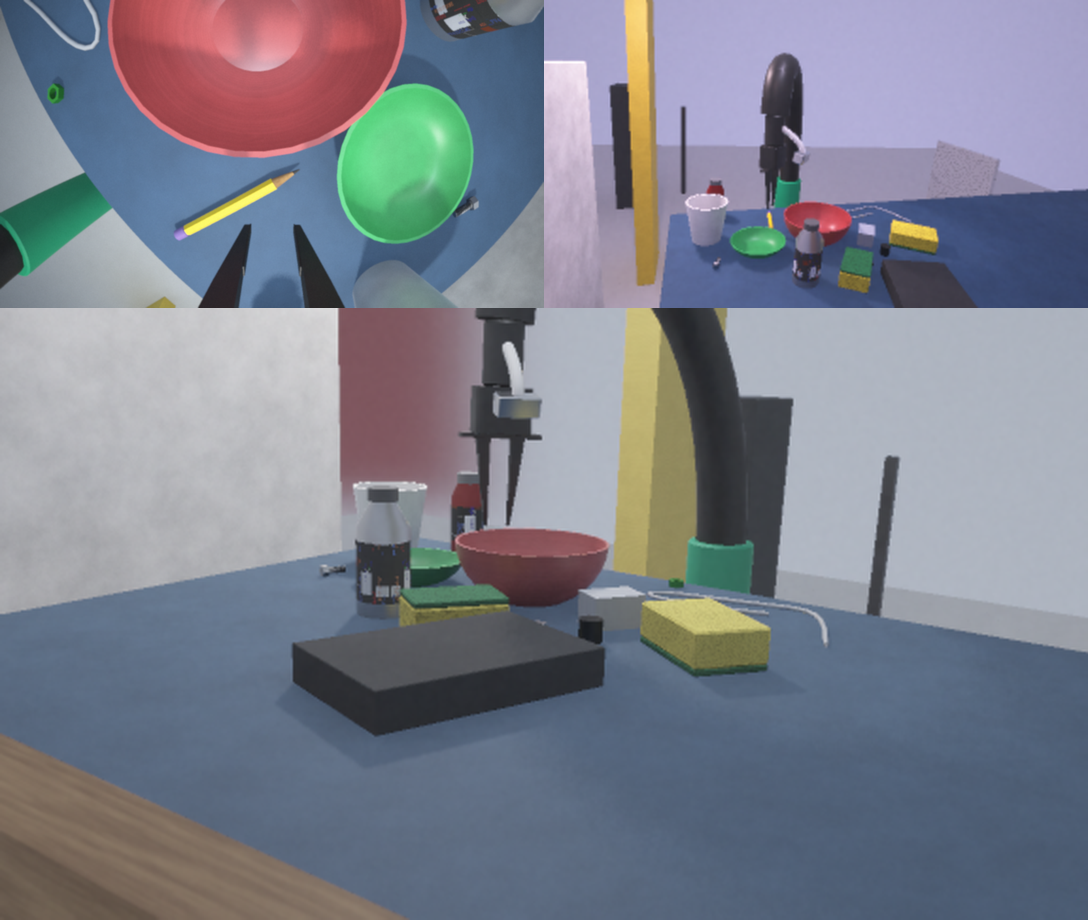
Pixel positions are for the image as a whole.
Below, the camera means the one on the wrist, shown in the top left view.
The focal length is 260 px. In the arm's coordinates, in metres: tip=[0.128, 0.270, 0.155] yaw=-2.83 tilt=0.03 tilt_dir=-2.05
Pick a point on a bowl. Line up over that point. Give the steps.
Bowl: pixel (255, 67)
Spot straight below the gripper: (271, 192)
Offset right in the image ≈ -0.012 m
Offset up in the image ≈ 0.094 m
Image right, in the arm's axes = (cos(yaw), sin(yaw)) = (cos(-2.83), sin(-2.83)) = (-0.952, -0.307)
Image up, in the arm's axes = (-sin(yaw), cos(yaw)) = (0.307, -0.952)
Move = offset right × image right + offset up × image up = -0.012 × (-0.952, -0.307) + 0.094 × (0.307, -0.952) = (0.040, -0.086) m
New position = tip + move = (0.128, 0.270) + (0.040, -0.086) = (0.168, 0.184) m
Length of the move = √(0.040² + (-0.086)²) = 0.095 m
Lined up to begin with (within 0.02 m)? 0.095 ≥ 0.02, so no
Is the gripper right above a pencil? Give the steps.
Pencil: pixel (232, 206)
Spot straight below the gripper: (271, 192)
Offset right in the image ≈ -0.029 m
Offset up in the image ≈ -0.009 m
Image right, in the arm's axes = (cos(yaw), sin(yaw)) = (cos(-2.83), sin(-2.83)) = (-0.952, -0.307)
Image up, in the arm's axes = (-sin(yaw), cos(yaw)) = (0.307, -0.952)
Move = offset right × image right + offset up × image up = -0.029 × (-0.952, -0.307) + (-0.009) × (0.307, -0.952) = (0.025, 0.017) m
New position = tip + move = (0.128, 0.270) + (0.025, 0.017) = (0.153, 0.287) m
Length of the move = √(0.025² + 0.017²) = 0.030 m
Lined up (within 0.02 m)? 0.030 ≥ 0.02, so no
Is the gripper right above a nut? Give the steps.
Nut: pixel (52, 93)
Spot straight below the gripper: (271, 192)
Offset right in the image ≈ -0.205 m
Offset up in the image ≈ 0.088 m
Image right, in the arm's axes = (cos(yaw), sin(yaw)) = (cos(-2.83), sin(-2.83)) = (-0.952, -0.307)
Image up, in the arm's axes = (-sin(yaw), cos(yaw)) = (0.307, -0.952)
Move = offset right × image right + offset up × image up = -0.205 × (-0.952, -0.307) + 0.088 × (0.307, -0.952) = (0.222, -0.021) m
New position = tip + move = (0.128, 0.270) + (0.222, -0.021) = (0.350, 0.249) m
Length of the move = √(0.222² + (-0.021)²) = 0.223 m
Lined up (within 0.02 m)? 0.223 ≥ 0.02, so no
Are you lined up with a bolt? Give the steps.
Bolt: pixel (468, 205)
Spot straight below the gripper: (271, 192)
Offset right in the image ≈ 0.193 m
Offset up in the image ≈ -0.019 m
Image right, in the arm's axes = (cos(yaw), sin(yaw)) = (cos(-2.83), sin(-2.83)) = (-0.952, -0.307)
Image up, in the arm's axes = (-sin(yaw), cos(yaw)) = (0.307, -0.952)
Move = offset right × image right + offset up × image up = 0.193 × (-0.952, -0.307) + (-0.019) × (0.307, -0.952) = (-0.190, -0.041) m
New position = tip + move = (0.128, 0.270) + (-0.190, -0.041) = (-0.062, 0.229) m
Length of the move = √((-0.190)² + (-0.041)²) = 0.194 m
Lined up (within 0.02 m)? 0.194 ≥ 0.02, so no
